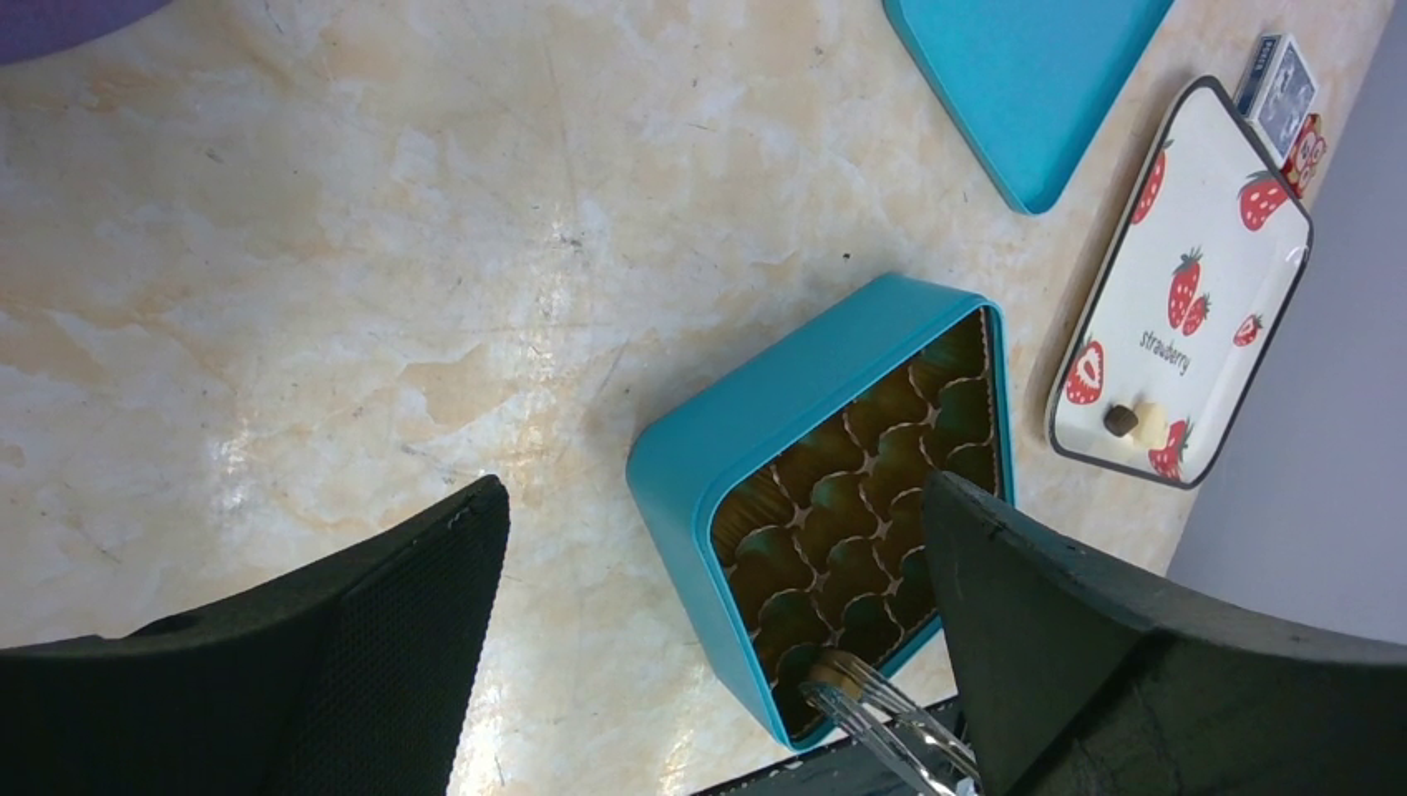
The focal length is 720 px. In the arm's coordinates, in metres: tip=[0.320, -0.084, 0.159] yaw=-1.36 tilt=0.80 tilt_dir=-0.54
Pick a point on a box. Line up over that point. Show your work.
Box: at (778, 471)
Where the gripper would land: (487, 348)
Offset right in the image ≈ 0.106 m
Offset up in the image ≈ -0.060 m
Image right, in the arm's axes = (cos(yaw), sin(yaw)) = (cos(-1.36), sin(-1.36)) = (0.209, -0.978)
Image up, in the arm's axes = (-sin(yaw), cos(yaw)) = (0.978, 0.209)
Move = offset right × image right + offset up × image up = 0.106 × (0.209, -0.978) + (-0.060) × (0.978, 0.209) = (-0.037, -0.116) m
Target = tip + move = (0.320, -0.084) + (-0.037, -0.116) = (0.283, -0.200) m
Distance to move = √((-0.037)² + (-0.116)²) = 0.122 m
Already lined up (within 0.02 m)? 0.122 ≥ 0.02, so no
